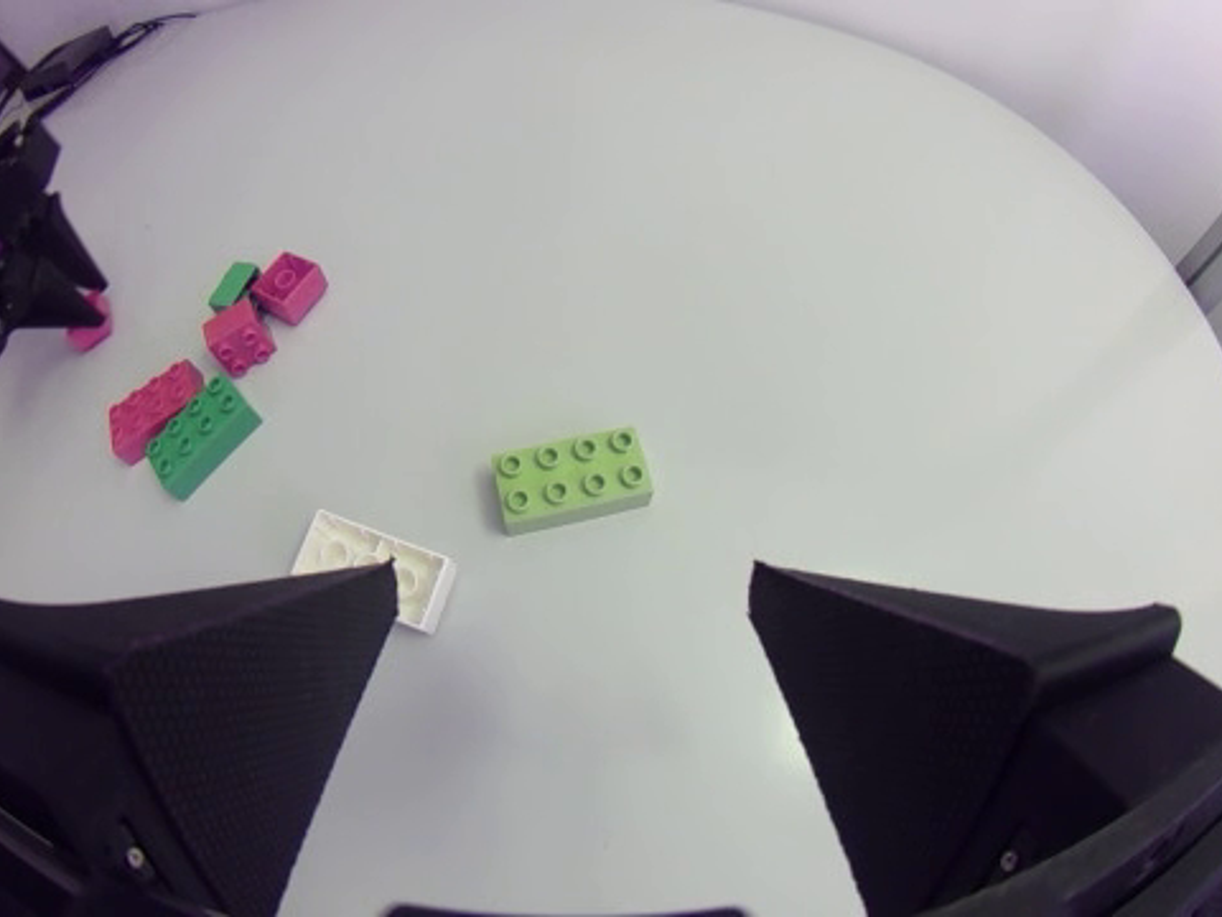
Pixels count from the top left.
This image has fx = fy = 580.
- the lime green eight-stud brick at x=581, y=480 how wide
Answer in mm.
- Roughly 33 mm.
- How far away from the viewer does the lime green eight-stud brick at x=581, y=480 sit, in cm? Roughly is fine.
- Estimated at 24 cm.
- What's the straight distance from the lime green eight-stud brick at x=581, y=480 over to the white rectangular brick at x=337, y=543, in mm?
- About 106 mm, straight-line.
